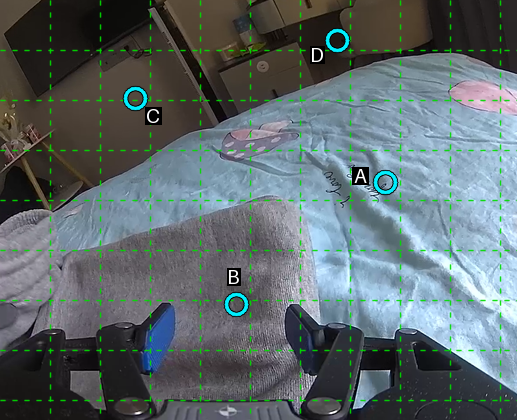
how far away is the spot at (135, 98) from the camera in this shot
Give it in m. Approximately 1.78 m.
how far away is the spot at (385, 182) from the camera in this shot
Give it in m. Approximately 0.30 m.
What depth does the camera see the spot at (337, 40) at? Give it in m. Approximately 1.40 m.
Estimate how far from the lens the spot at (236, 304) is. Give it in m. Approximately 0.21 m.
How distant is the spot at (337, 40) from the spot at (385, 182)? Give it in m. Approximately 1.38 m.
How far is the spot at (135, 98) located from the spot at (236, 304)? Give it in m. Approximately 1.88 m.
